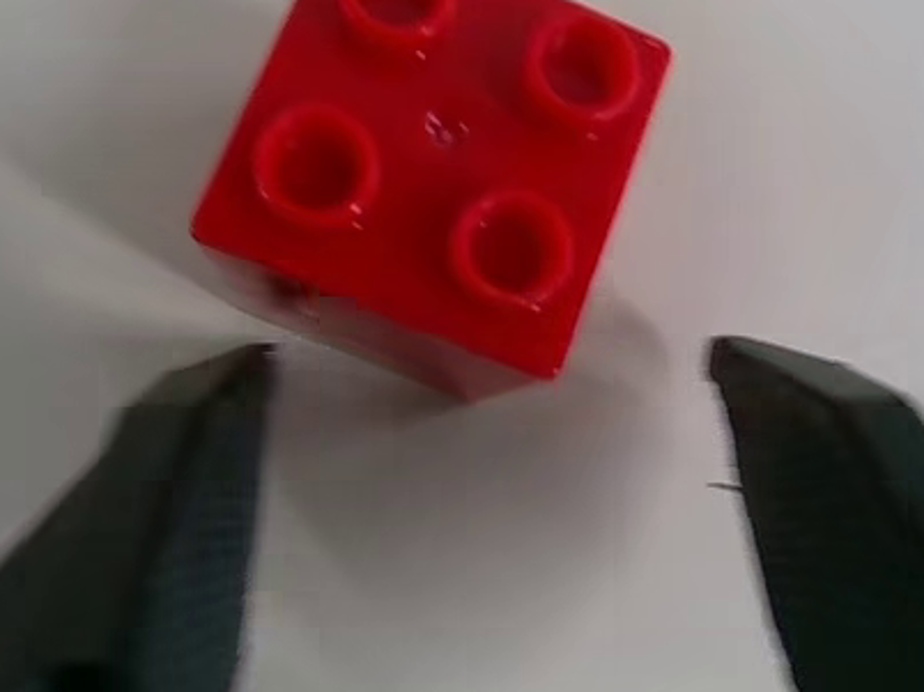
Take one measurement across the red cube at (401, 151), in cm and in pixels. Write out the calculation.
Actual size ~ 3.5 cm
Edges: (256, 87), (603, 240)
Apparent size = sqrt((603 - 256)**2 + (240 - 87)**2) = 379 px
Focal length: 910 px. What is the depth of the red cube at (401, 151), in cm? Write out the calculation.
Distance = focal length * actual size / apparent size = 910 * 3.5 / 379 = 8.4 cm
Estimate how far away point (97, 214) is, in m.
0.11
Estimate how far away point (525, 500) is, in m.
0.10
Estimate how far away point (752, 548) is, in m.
0.09
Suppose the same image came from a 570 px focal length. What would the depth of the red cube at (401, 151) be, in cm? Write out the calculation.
Distance = focal length * actual size / apparent size = 570 * 3.5 / 379 = 5.3 cm
